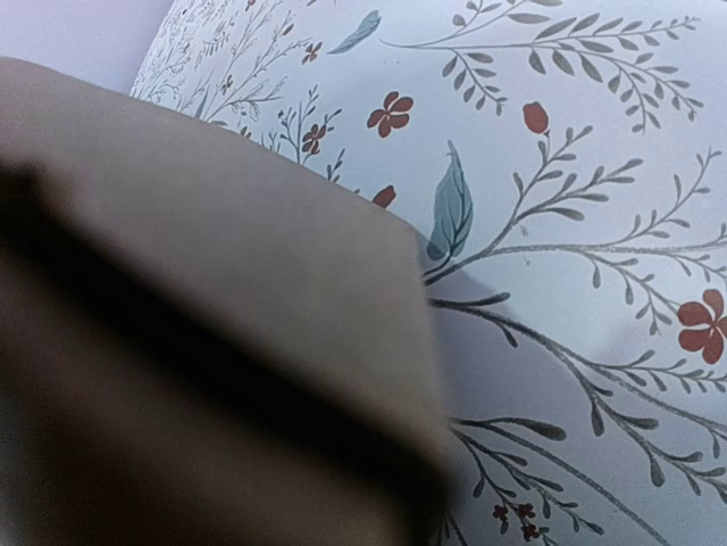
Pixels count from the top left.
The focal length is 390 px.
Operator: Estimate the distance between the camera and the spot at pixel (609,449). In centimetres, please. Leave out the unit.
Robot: 6.2
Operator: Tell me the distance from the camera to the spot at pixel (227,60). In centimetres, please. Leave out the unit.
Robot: 22.1
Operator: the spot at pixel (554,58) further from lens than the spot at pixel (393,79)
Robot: no
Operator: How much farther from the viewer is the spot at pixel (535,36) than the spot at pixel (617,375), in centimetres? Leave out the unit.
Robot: 2.2
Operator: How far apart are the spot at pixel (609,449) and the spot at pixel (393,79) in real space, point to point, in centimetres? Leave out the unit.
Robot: 12.2
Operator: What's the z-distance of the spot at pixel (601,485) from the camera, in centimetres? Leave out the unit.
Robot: 6.1
